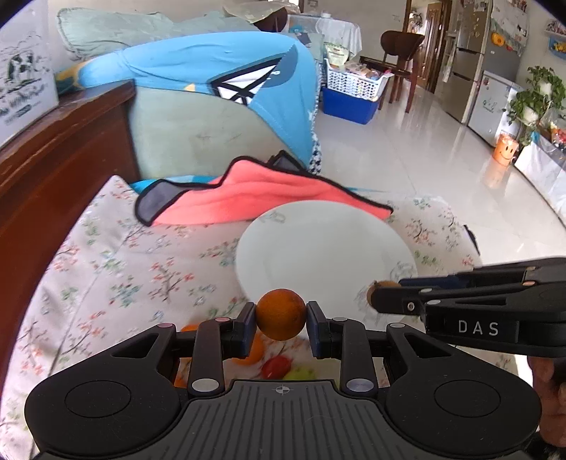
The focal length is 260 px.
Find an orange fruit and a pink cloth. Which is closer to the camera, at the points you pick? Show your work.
Orange fruit: pixel (279, 312), depth ≈ 13.4 cm
Pink cloth: pixel (252, 189), depth ≈ 34.6 cm
Depths: 13.4 < 34.6
Closer to the camera: orange fruit
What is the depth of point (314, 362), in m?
0.22
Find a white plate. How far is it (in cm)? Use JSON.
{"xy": [325, 251], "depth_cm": 30.9}
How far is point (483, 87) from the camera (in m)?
1.76
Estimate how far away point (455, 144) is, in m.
1.69
